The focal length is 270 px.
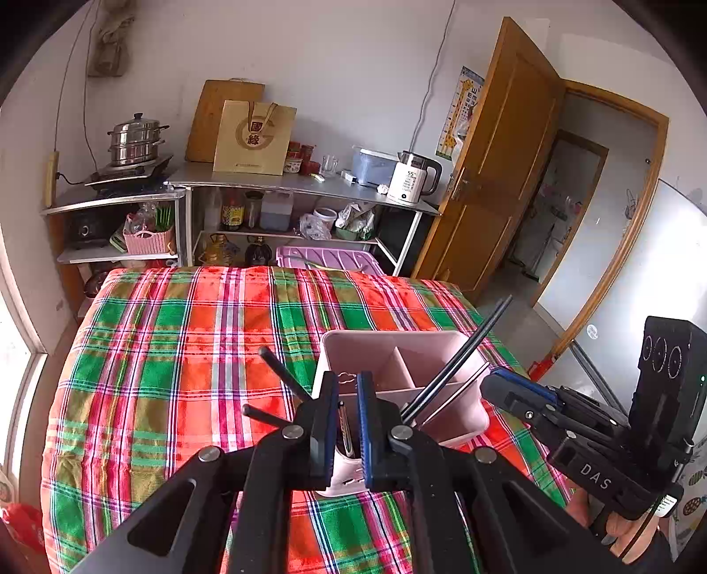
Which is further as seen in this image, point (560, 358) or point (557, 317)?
point (557, 317)

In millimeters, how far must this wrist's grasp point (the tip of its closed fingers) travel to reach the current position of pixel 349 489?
172

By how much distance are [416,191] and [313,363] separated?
1016 mm

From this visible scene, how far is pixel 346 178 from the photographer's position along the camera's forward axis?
1290 millimetres

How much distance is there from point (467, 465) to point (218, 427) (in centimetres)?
26.1

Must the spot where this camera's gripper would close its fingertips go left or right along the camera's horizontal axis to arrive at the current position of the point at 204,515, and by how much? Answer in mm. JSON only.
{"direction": "left", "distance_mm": 35}

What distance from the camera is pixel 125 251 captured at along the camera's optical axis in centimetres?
82.0

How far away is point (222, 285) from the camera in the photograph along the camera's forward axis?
1.378ft

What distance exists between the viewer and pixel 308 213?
1.402m

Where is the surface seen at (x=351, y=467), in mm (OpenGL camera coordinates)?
(0, -115, -173)

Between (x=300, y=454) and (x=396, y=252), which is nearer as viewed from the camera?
(x=300, y=454)

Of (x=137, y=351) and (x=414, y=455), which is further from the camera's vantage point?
(x=137, y=351)

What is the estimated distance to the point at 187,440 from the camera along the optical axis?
220 mm

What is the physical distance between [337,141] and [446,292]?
111.1 cm

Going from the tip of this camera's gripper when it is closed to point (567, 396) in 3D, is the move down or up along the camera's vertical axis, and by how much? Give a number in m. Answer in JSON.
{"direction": "down", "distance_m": 0.030}

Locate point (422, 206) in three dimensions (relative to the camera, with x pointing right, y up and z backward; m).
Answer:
(0.336, 0.482, -1.181)

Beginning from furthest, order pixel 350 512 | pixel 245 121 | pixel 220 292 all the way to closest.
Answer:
pixel 245 121 > pixel 220 292 > pixel 350 512

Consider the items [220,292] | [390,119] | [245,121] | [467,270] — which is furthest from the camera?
[467,270]

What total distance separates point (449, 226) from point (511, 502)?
4.702 ft

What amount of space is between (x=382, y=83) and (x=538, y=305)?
2.613 meters

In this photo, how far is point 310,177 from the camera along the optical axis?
1.152 metres

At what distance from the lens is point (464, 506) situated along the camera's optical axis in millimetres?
59

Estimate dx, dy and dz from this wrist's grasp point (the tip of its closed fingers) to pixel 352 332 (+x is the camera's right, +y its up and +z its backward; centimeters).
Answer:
(0.2, 1.6, -8.6)

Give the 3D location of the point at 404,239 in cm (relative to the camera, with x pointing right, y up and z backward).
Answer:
(26.8, 34.8, -131.2)

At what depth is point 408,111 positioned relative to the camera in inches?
48.35

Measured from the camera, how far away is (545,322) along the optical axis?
235.5 cm

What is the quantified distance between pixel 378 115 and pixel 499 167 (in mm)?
719
